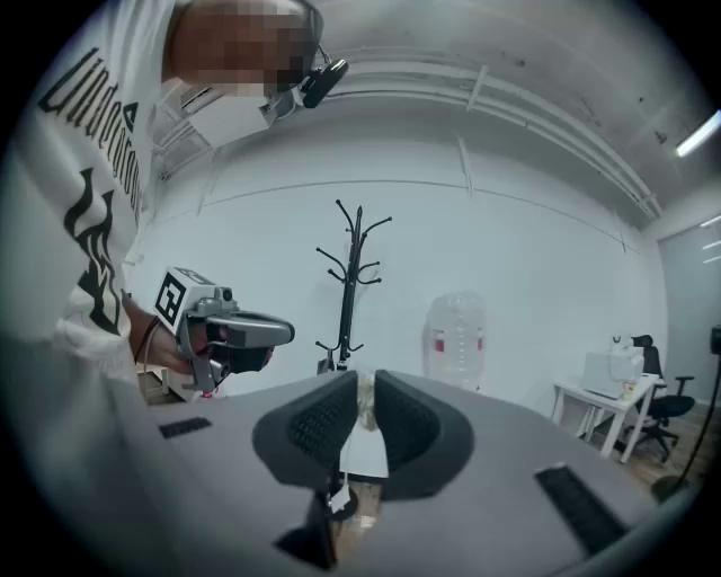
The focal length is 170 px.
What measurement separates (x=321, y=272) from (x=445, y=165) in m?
1.248

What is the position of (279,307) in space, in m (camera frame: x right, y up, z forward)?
(-0.559, -0.138, 1.080)

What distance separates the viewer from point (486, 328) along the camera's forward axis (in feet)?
2.289

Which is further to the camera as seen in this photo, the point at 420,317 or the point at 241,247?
the point at 241,247

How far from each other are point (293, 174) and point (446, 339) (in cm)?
164.0

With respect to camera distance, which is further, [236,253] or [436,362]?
[236,253]

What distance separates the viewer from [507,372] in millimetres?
834

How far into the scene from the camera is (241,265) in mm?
1182

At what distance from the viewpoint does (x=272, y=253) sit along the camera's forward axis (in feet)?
3.788

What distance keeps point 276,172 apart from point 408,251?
136.6 centimetres

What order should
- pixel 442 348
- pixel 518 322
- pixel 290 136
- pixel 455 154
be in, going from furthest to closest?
pixel 290 136 > pixel 455 154 > pixel 518 322 > pixel 442 348

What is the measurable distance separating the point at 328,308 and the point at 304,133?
1.744m

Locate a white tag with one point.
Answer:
(335, 497)

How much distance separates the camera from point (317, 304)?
104.9 cm

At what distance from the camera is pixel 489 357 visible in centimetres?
86.8

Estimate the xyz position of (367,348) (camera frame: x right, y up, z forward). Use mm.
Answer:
(30, -367, 971)

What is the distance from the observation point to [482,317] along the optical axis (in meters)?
0.676

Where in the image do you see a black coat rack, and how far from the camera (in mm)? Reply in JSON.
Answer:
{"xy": [355, 272], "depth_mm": 808}

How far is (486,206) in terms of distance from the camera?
1.001 m
